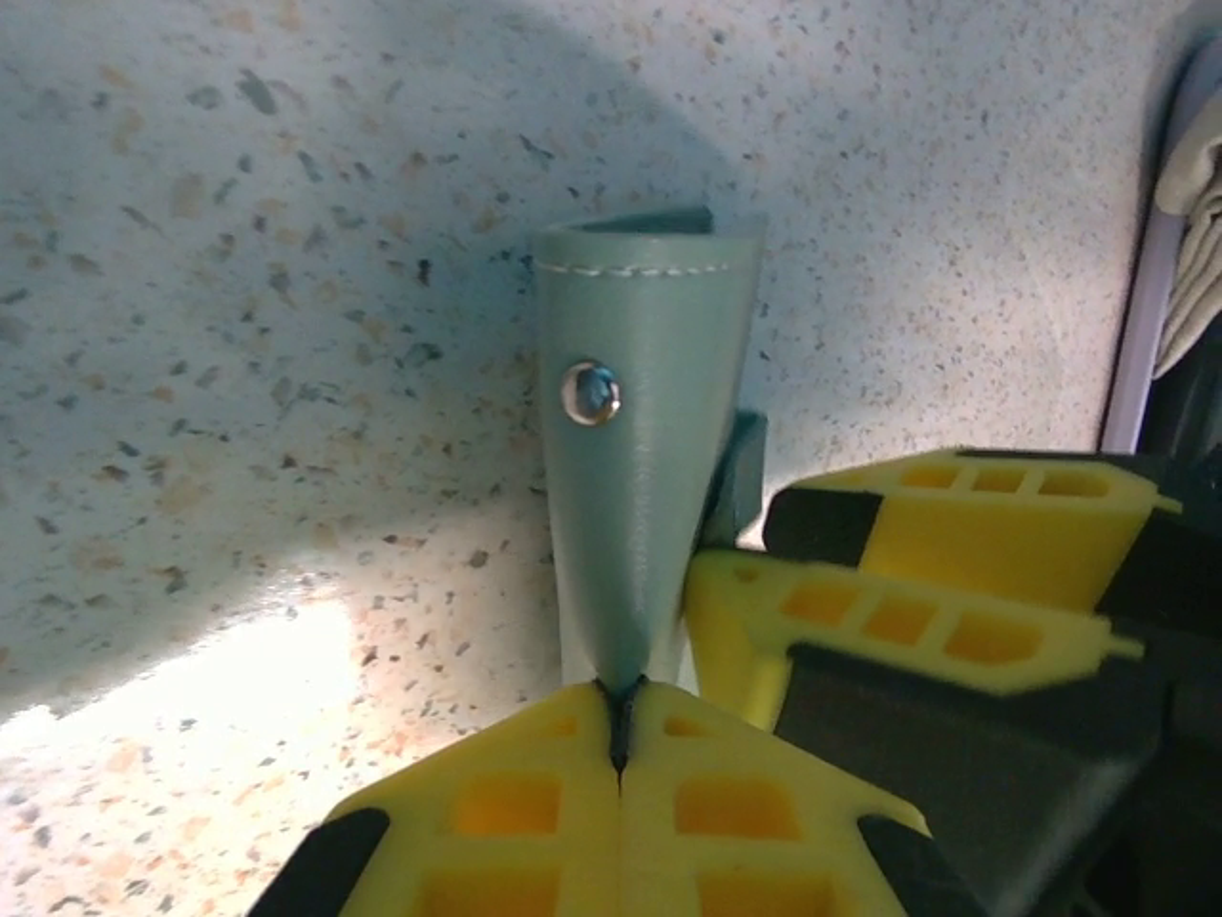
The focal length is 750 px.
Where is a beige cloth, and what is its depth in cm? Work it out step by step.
Position in the image: (1190, 182)
Edges: (1187, 352), (1189, 125)
Span in the image = sqrt((1189 - 1187)^2 + (352 - 125)^2) = 227 px
Real span: about 9.0 cm
Depth = focal length * real span / span in the image = 750 * 9.0 / 227 = 29.7 cm
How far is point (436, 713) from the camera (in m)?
0.13
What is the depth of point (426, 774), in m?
0.07
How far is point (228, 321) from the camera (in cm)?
9.2
